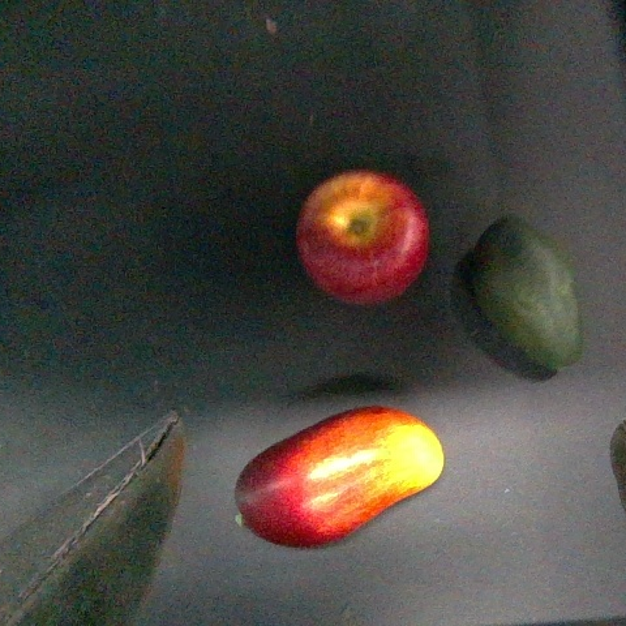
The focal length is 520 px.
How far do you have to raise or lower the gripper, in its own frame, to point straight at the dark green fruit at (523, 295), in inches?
Down: 2.8 inches.

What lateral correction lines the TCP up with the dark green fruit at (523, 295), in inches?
Right: 3.6 inches.

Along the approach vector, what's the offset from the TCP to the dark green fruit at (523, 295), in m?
0.197 metres.

